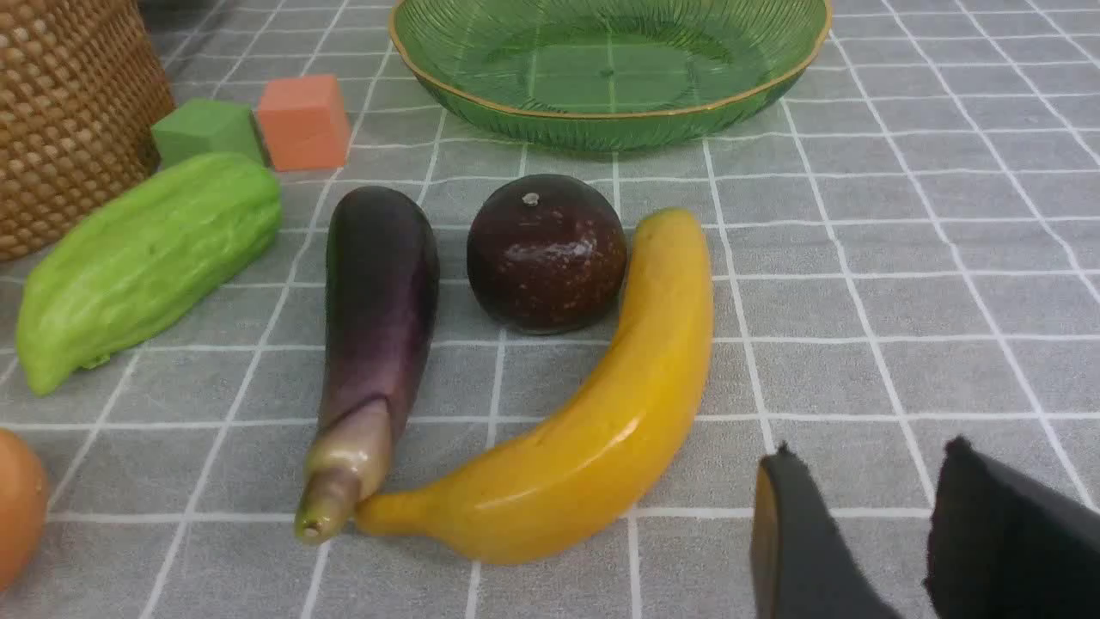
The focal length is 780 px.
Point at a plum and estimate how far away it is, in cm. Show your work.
Location: (546, 254)
Endpoints: (467, 254), (627, 254)
Size in the image = 627 - 467 = 160 px
Real size ~ 6.5 cm
Distance from the camera = focal length * real size / size in the image = 780 * 6.5 / 160 = 31.7 cm
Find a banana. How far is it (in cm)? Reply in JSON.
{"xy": [592, 421], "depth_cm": 23.7}
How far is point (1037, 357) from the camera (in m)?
0.310
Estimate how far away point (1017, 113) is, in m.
0.443
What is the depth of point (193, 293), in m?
0.334
